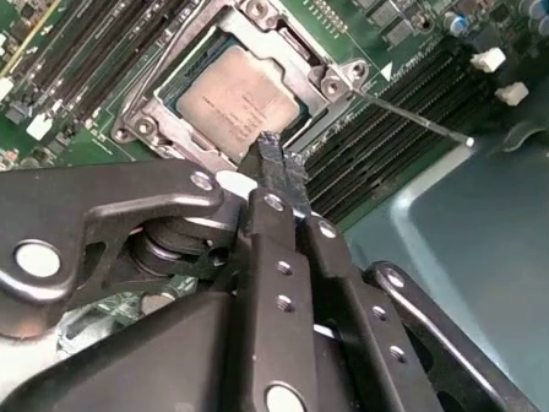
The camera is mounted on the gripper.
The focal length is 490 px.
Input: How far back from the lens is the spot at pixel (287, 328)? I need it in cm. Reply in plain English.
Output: The z-distance from the camera to the spot at pixel (287, 328) is 7.7 cm.
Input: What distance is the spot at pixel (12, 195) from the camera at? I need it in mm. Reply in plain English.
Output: From the viewpoint of this photo, the spot at pixel (12, 195) is 74 mm away.
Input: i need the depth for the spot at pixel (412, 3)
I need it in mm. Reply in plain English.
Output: Measured from the camera, the spot at pixel (412, 3) is 203 mm away.
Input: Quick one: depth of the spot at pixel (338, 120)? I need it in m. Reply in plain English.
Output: Measured from the camera, the spot at pixel (338, 120) is 0.227 m away.
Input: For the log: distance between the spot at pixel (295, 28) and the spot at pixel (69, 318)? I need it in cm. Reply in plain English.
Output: In the real scene, the spot at pixel (295, 28) and the spot at pixel (69, 318) are separated by 21.7 cm, point to point.
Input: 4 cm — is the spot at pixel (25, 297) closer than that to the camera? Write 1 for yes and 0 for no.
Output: 0
